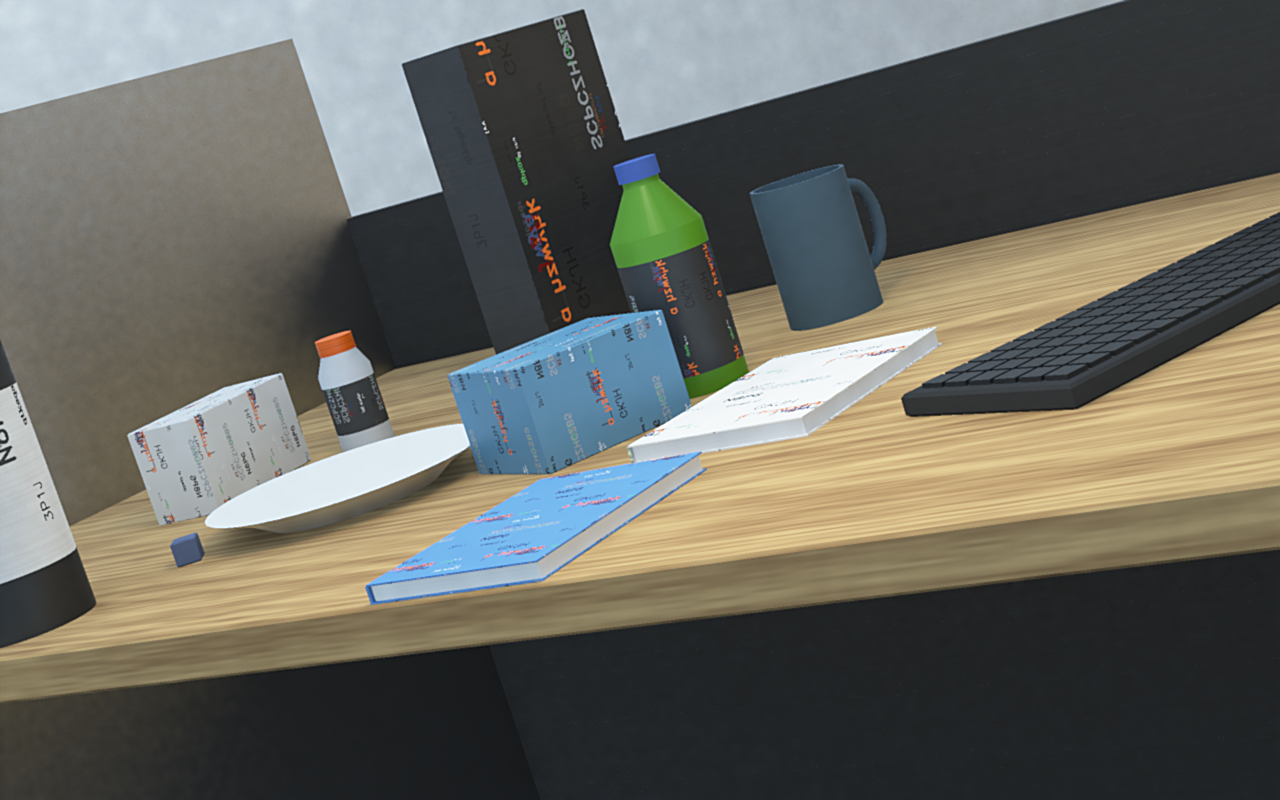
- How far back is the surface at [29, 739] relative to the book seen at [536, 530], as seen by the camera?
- 0.56 m, approximately.
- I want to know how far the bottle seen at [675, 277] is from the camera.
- The depth is 1.46 m.
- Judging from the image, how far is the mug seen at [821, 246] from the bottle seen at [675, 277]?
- It comes to 0.17 m.
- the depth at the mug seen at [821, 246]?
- It's 1.59 m away.
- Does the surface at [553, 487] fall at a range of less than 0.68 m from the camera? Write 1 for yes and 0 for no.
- 0
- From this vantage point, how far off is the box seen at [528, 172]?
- It's about 1.65 m away.
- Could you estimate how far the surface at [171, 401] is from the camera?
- Around 1.91 m.
